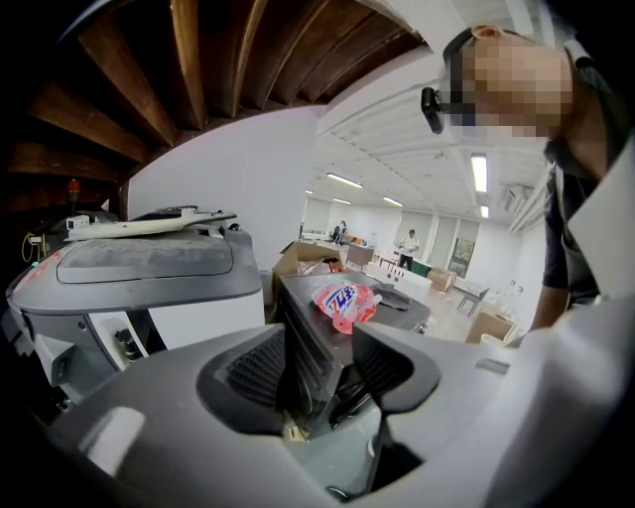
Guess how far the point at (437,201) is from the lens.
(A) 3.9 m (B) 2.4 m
(A)

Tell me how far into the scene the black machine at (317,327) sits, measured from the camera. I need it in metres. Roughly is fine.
0.4 m

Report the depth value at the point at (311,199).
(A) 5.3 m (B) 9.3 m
(A)

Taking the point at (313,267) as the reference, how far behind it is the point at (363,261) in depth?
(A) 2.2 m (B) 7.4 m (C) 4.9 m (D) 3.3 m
(D)

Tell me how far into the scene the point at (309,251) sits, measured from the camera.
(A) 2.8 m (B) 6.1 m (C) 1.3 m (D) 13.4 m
(C)

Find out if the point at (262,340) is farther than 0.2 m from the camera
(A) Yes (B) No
(B)

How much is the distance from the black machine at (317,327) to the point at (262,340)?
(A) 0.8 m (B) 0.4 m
(B)

